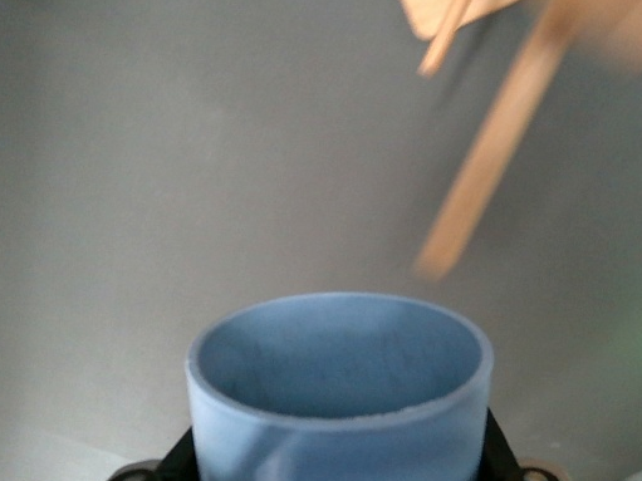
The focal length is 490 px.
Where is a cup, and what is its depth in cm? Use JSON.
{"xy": [339, 403], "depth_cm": 16.4}
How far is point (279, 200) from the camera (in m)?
0.538
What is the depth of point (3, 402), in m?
0.885
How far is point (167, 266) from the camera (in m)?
0.622
